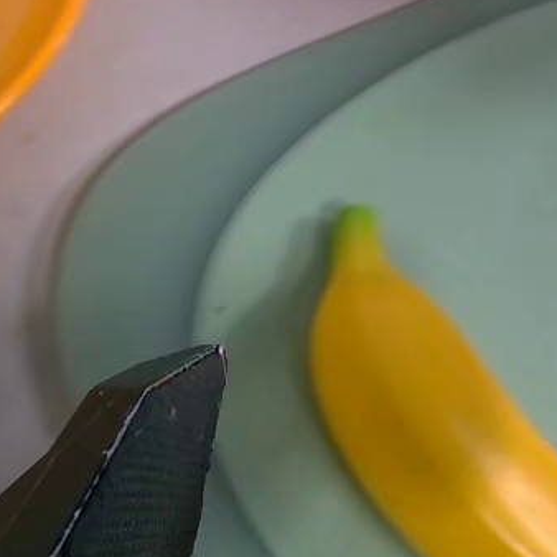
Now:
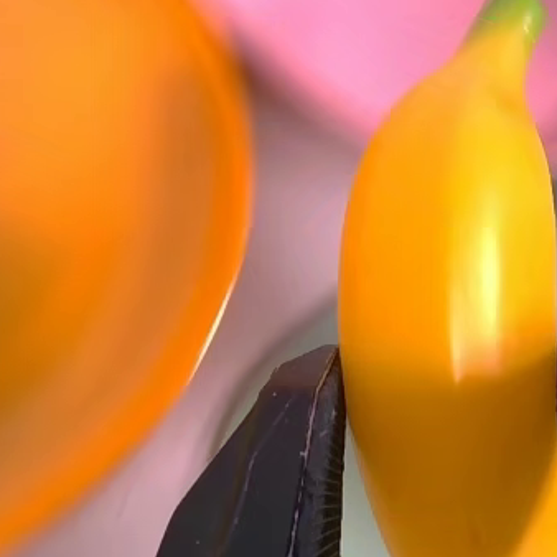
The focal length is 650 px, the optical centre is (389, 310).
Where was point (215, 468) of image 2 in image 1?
on the gripper
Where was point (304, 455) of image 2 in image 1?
on the gripper
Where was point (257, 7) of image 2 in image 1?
out of view
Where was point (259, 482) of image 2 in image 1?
on the gripper
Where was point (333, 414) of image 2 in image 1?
on the gripper
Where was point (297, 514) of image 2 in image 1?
on the gripper
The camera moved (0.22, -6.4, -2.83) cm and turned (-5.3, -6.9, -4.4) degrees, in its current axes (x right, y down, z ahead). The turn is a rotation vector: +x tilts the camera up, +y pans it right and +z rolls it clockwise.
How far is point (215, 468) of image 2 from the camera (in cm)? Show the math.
In image 1: it moves with the camera, so can't triangulate
Depth ≈ 7.2 cm
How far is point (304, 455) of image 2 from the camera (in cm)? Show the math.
In image 1: it moves with the camera, so can't triangulate
Depth ≈ 7.1 cm
